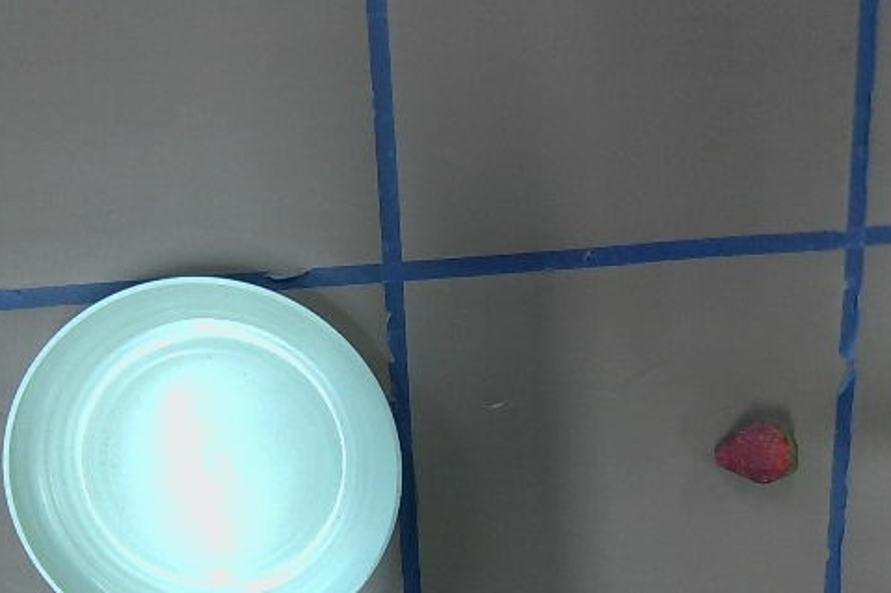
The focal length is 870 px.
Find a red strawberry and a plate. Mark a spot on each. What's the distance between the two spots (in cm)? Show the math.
Red strawberry: pixel (759, 452), depth ≈ 44.6 cm
Plate: pixel (201, 467), depth ≈ 45.3 cm
Gap in the image plane ≈ 28.8 cm
Depth gap = 45.3 - 44.6 = 0.7 cm
Distance = sqrt(gap in the image plane^2 + depth gap^2) = sqrt(28.8^2 + 0.7^2) = 28.8 cm
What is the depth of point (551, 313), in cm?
44.8
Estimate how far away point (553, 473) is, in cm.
46.9
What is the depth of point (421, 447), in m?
0.462
